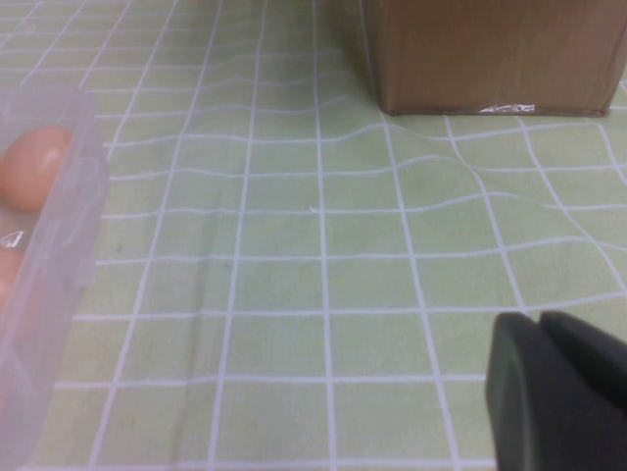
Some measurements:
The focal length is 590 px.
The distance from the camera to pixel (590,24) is 0.37 metres.
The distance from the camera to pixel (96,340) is 0.29 metres.
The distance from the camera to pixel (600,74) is 0.39 metres.
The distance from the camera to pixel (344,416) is 0.25 metres.
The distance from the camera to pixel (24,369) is 0.24 metres.
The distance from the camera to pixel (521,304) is 0.29 metres.
